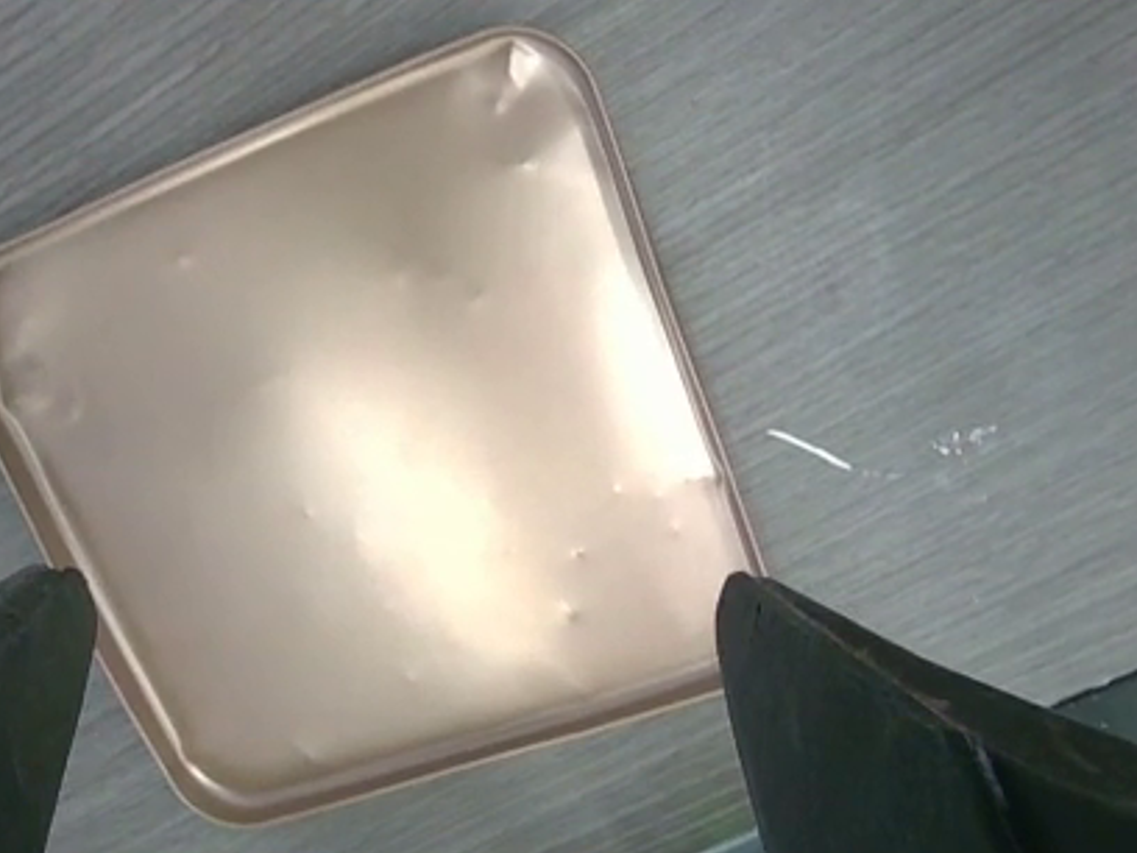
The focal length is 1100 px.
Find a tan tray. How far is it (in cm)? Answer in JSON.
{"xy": [341, 394], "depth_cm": 29.9}
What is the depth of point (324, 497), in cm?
30.9
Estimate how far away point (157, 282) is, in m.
0.29
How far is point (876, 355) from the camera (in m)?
0.28
